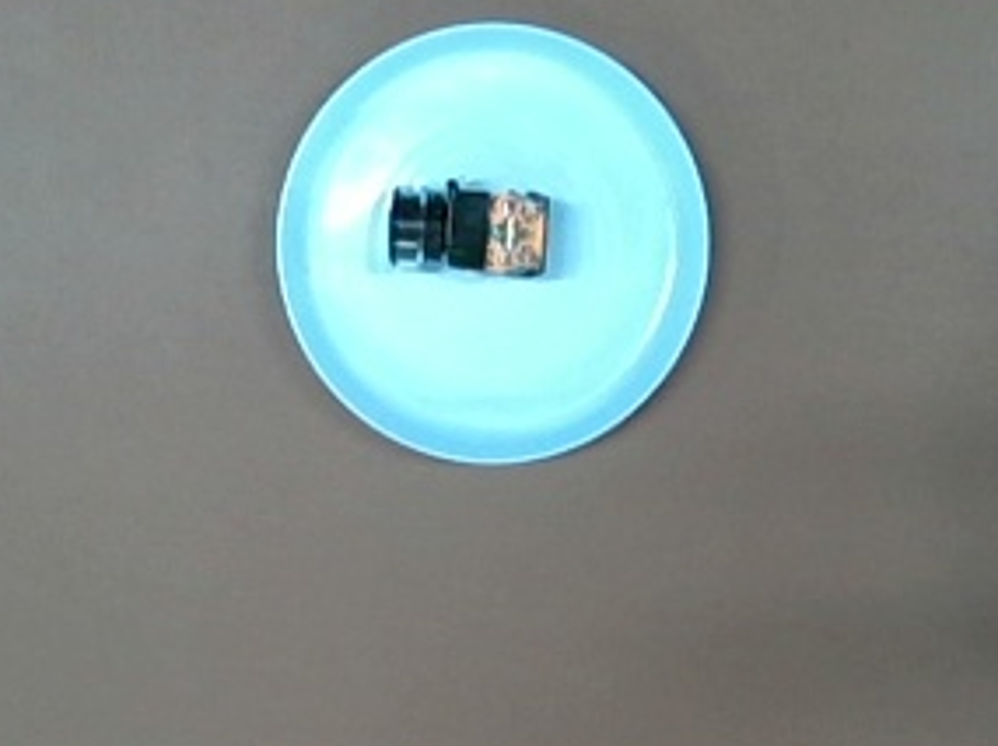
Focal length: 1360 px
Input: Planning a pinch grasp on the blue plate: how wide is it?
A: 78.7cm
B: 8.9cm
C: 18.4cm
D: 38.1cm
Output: C: 18.4cm
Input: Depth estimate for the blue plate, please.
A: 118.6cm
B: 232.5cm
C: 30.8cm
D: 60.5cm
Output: D: 60.5cm
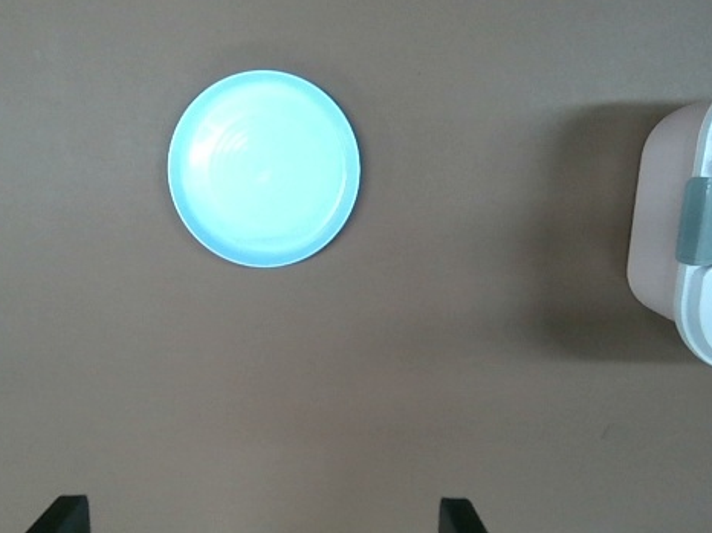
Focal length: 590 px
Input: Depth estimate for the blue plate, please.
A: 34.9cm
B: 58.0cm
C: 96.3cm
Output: B: 58.0cm
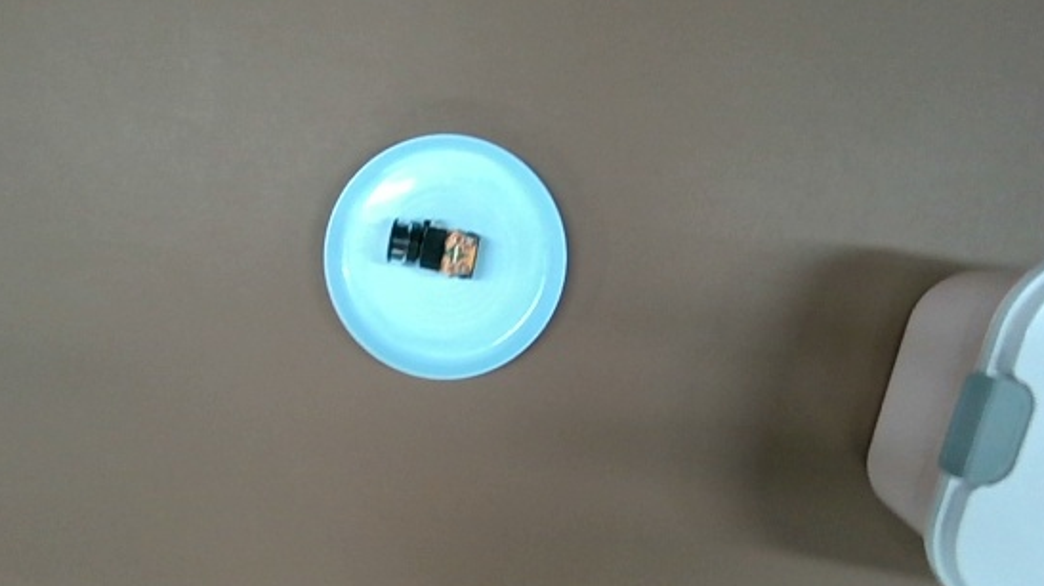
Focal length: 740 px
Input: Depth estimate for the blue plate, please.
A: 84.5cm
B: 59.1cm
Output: B: 59.1cm
